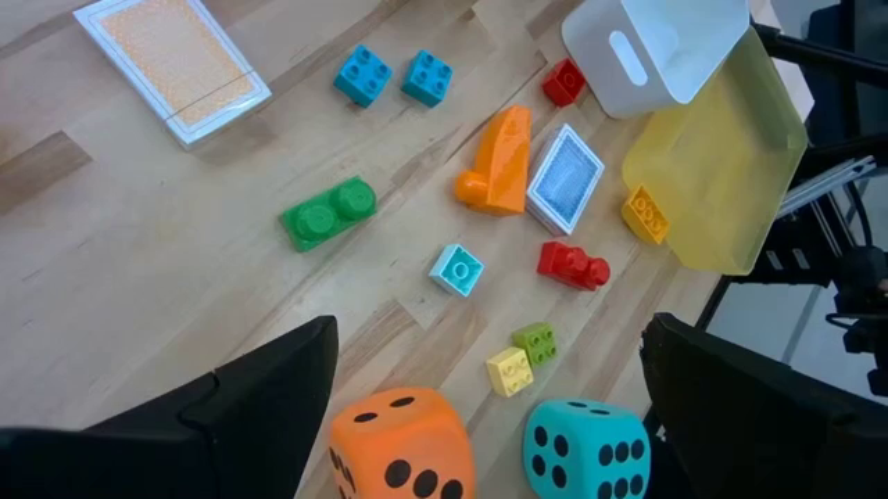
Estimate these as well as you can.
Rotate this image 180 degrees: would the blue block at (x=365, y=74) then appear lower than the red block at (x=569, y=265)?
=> yes
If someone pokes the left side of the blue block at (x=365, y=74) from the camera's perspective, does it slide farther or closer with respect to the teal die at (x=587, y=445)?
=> closer
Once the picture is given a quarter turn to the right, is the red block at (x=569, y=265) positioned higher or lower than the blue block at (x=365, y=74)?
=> lower
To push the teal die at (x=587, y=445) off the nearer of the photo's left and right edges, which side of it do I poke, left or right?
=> left
